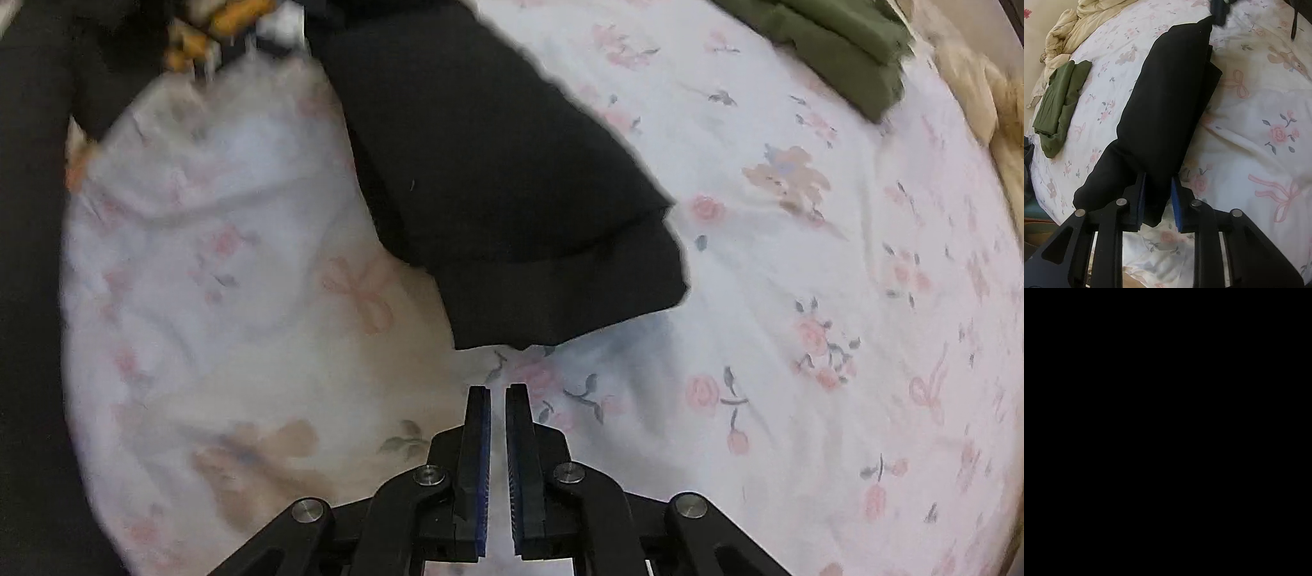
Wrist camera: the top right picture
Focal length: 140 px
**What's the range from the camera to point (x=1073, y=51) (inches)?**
23.2 inches.

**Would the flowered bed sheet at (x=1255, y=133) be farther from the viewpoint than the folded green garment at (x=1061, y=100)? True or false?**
False.

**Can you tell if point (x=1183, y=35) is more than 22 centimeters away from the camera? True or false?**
False.

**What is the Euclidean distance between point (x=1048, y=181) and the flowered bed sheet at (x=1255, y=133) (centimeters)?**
50.5 centimeters.

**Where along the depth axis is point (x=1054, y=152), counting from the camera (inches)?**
11.3 inches.

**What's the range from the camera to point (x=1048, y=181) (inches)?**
11.4 inches.

